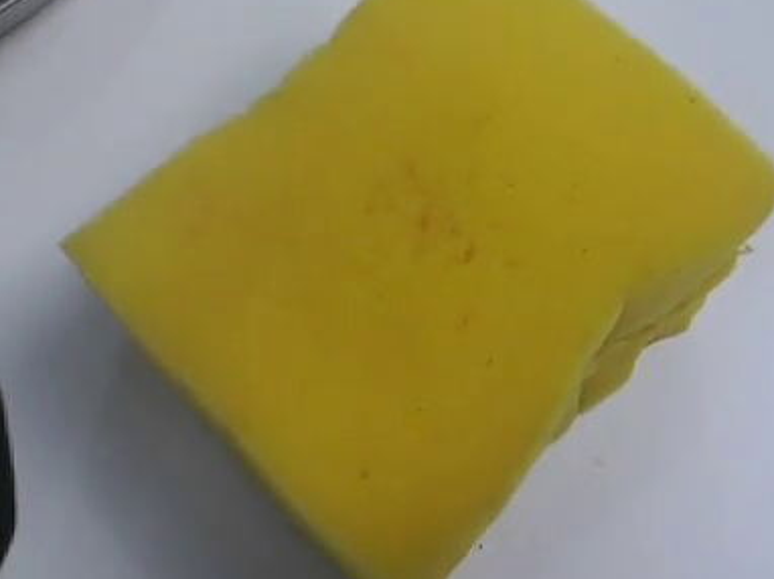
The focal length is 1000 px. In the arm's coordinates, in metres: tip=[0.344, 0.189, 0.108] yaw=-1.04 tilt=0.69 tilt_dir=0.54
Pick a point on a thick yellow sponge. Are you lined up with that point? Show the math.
Thick yellow sponge: at (426, 245)
Where the gripper would land if it went straight down: (406, 528)
Gap right in the image: about 0.003 m
Gap up in the image: about 0.053 m
Image right, in the arm's axes = (cos(yaw), sin(yaw)) = (cos(-1.04), sin(-1.04)) = (0.506, -0.862)
Image up, in the arm's axes = (-sin(yaw), cos(yaw)) = (0.862, 0.506)
Move = gap right * image right + gap up * image up = 0.003 * (0.506, -0.862) + 0.053 * (0.862, 0.506) = (0.047, 0.024) m
Goal = tip + move = (0.344, 0.189) + (0.047, 0.024) = (0.391, 0.213) m
Length of the move = sqrt(0.047^2 + 0.024^2) = 0.053 m
Lined up (within 0.02 m)? 0.053 >= 0.02, so no
